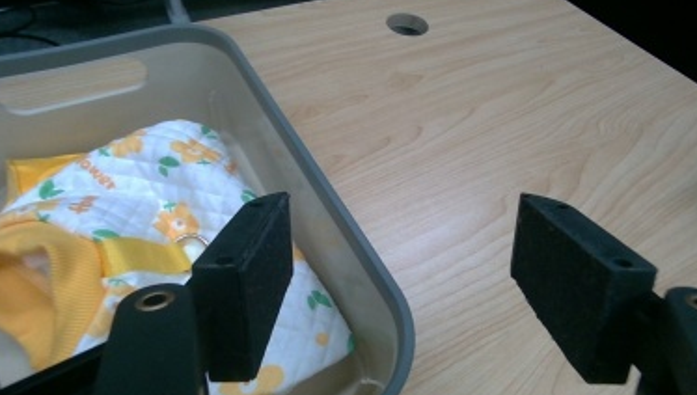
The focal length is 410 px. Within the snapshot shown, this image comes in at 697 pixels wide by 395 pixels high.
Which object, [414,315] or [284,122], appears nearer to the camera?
[284,122]

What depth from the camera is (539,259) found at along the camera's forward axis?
87mm

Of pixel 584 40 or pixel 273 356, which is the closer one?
pixel 273 356

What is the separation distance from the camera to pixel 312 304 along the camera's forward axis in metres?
0.220

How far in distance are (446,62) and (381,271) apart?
1.043ft

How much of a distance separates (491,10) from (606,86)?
171mm

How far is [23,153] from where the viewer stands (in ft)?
0.896

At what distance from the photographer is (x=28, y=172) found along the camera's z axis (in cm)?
26.4

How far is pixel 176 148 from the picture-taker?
0.851 ft

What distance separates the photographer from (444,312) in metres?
0.256

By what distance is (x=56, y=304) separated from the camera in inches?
7.34

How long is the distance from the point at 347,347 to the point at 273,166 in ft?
0.403

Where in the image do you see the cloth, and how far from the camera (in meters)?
(146, 200), 0.252 meters

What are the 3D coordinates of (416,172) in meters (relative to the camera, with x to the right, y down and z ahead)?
(0.055, -0.020, 0.326)

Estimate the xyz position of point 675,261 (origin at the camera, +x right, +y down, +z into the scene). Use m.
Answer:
(0.245, 0.048, 0.290)

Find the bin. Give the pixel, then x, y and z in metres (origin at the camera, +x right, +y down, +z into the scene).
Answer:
[343,220], at (-0.002, 0.011, 0.188)

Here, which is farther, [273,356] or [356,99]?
[356,99]

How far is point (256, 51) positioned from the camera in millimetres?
410

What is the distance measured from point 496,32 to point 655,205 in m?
0.261
